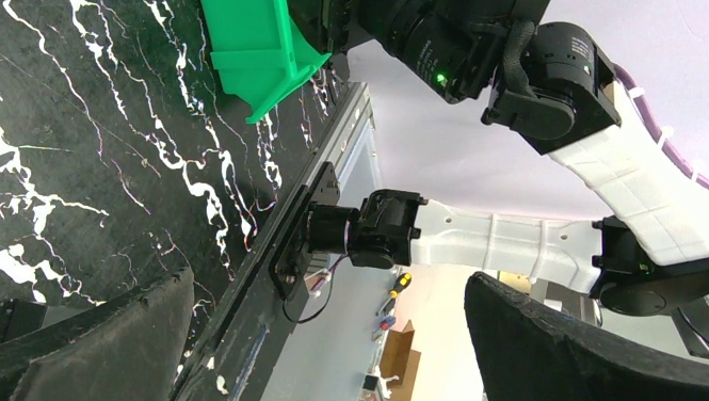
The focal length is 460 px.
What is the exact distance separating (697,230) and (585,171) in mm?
122

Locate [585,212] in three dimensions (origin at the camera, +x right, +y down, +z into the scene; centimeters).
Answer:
(41.4, 2.3, 84.1)

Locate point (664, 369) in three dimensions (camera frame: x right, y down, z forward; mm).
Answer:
(46, 25, 69)

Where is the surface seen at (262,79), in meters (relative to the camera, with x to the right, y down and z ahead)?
(-0.079, -0.103, 0.395)

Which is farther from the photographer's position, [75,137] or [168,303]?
[75,137]

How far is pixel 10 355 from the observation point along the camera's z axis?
0.074 metres

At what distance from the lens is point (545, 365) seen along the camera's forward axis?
9.3 cm

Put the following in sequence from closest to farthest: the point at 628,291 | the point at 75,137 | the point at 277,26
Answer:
the point at 75,137, the point at 277,26, the point at 628,291

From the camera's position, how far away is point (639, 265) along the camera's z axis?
0.450m

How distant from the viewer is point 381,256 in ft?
1.757

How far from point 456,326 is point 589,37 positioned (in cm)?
252.7

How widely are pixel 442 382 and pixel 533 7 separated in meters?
2.489

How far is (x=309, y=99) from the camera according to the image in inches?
23.25

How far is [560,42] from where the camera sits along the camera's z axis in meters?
0.329

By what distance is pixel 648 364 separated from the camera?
7.2 cm

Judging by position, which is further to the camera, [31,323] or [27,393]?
[31,323]

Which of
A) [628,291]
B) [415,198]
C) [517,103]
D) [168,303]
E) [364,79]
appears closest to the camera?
[168,303]

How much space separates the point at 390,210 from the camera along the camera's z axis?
0.540 meters

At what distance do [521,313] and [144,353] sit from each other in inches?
3.52

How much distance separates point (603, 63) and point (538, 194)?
1.725ft

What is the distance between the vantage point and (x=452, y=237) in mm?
515

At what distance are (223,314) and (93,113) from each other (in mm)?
229

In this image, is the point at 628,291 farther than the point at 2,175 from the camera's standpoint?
Yes
